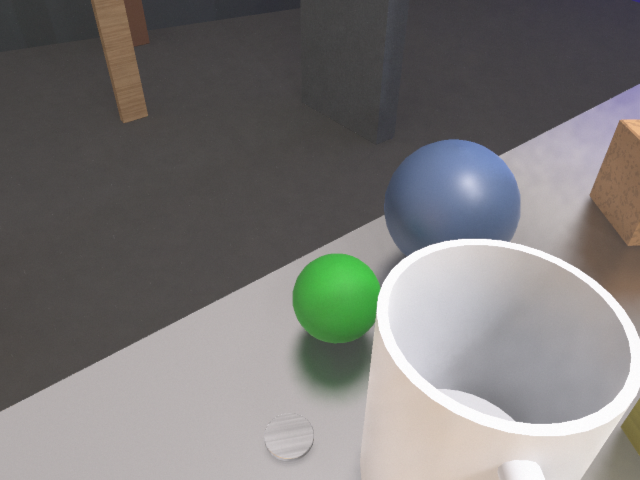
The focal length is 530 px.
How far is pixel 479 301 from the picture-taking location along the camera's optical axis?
0.611ft

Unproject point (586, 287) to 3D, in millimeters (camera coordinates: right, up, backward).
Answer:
(79, -14, -158)

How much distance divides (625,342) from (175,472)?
0.156 metres

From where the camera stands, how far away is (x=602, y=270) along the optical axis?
283mm

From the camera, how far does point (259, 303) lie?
0.859ft

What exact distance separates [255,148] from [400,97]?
760mm

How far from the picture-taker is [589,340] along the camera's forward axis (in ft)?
0.528

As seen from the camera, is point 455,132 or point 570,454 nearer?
point 570,454

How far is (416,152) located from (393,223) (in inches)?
1.44

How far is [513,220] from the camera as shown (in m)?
0.247

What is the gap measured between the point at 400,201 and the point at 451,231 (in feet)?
0.092

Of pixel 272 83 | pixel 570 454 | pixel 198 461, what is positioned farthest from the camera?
pixel 272 83

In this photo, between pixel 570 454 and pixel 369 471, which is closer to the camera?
pixel 570 454

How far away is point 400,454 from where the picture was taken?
5.91 inches

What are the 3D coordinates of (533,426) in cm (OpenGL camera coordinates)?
(4.8, -4.2, -12.1)

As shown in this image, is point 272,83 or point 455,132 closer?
point 455,132

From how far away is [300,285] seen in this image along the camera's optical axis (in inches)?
8.95

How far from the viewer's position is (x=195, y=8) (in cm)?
308.4

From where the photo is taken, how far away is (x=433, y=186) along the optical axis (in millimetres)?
240

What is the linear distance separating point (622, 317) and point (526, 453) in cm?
5.1

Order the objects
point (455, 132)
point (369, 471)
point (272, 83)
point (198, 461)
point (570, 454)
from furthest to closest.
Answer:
1. point (272, 83)
2. point (455, 132)
3. point (198, 461)
4. point (369, 471)
5. point (570, 454)

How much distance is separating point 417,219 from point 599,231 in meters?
0.134

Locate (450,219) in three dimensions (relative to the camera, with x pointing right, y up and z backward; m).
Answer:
(0.058, 0.009, -0.237)
